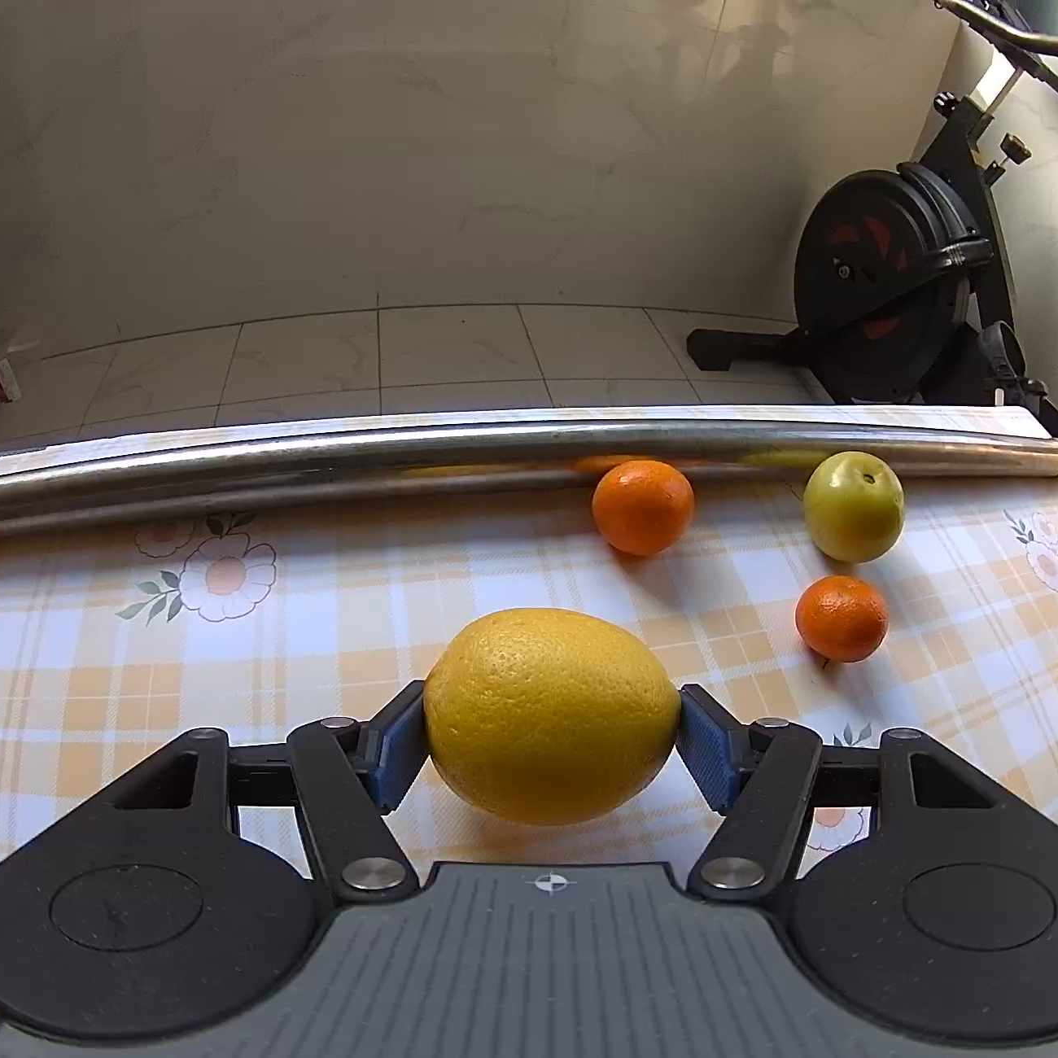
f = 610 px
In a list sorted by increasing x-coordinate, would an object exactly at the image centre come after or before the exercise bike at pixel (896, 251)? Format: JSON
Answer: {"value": "before"}
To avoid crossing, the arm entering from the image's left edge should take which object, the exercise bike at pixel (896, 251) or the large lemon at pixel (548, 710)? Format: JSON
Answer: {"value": "the large lemon"}
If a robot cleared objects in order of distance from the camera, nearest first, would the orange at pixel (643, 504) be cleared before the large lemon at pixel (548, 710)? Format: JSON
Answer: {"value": "no"}
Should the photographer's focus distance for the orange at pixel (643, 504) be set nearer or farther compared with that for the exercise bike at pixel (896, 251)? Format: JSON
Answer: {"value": "nearer"}
